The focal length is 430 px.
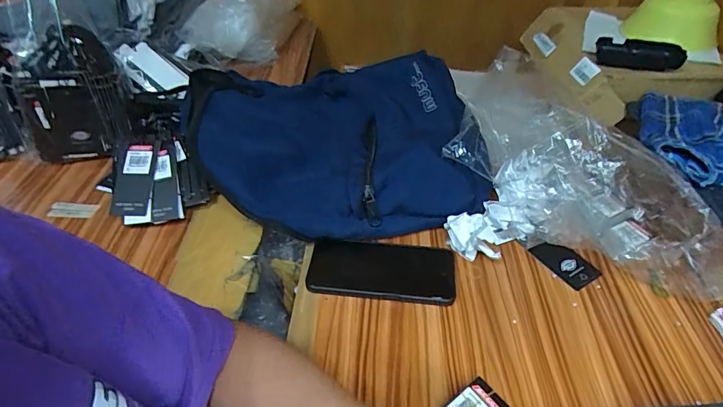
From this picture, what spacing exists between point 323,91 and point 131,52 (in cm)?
32.1

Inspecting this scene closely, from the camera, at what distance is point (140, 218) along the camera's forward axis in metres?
0.55

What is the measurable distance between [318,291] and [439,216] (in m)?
0.18

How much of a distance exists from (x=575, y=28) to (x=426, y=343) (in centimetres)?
60.6

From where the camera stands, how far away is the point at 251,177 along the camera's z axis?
54.6cm

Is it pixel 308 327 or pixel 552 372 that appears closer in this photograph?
pixel 552 372

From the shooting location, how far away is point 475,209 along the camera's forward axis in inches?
22.15

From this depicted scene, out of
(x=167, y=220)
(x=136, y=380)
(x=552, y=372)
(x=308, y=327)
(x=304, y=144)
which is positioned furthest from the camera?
(x=304, y=144)

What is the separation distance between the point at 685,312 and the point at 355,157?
43.4 cm

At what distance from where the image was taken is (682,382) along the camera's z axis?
16.83 inches

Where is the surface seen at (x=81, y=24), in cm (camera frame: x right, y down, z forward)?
(-42.1, -27.0, 64.4)

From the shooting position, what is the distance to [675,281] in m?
0.49

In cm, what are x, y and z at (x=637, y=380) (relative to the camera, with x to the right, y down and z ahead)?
(27.6, 17.6, 42.7)

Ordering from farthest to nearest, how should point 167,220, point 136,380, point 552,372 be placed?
point 167,220
point 552,372
point 136,380

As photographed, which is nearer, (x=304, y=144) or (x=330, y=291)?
(x=330, y=291)

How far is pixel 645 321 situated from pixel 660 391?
0.08 meters

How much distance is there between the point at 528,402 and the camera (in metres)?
0.41

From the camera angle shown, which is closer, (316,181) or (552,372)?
(552,372)

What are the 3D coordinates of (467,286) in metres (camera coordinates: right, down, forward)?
(0.125, 0.098, 0.504)

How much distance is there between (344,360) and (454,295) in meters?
0.14

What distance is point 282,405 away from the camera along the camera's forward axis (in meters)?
0.30

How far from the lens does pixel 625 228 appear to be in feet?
1.77

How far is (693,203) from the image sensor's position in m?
0.42
